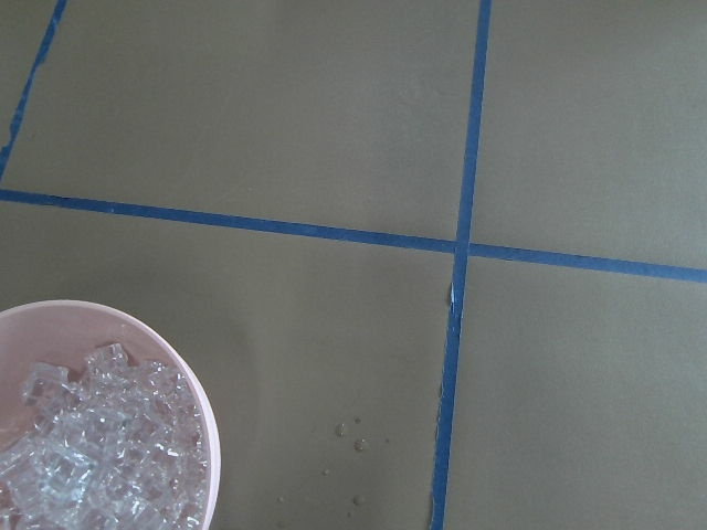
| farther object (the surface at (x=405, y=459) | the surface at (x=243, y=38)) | the surface at (x=243, y=38) |
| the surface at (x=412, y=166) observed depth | 42cm |
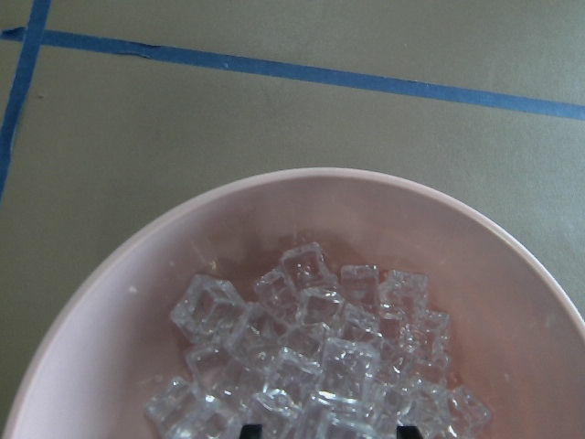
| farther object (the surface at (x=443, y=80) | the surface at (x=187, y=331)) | the surface at (x=443, y=80) |
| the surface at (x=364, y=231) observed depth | 19cm |
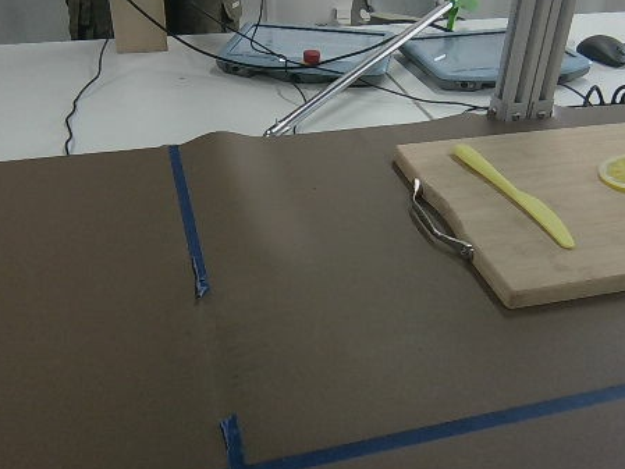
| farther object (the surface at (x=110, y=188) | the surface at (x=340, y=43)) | the surface at (x=340, y=43) |
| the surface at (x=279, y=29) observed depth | 123cm |
